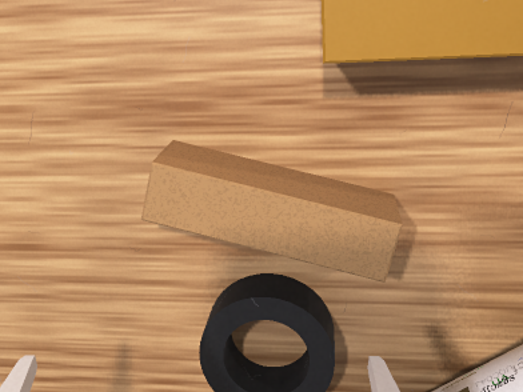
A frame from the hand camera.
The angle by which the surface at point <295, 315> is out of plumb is 89°.
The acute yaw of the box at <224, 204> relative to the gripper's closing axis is 12°.
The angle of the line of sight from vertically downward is 20°.
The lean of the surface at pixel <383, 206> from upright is 0°.
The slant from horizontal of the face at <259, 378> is 90°.
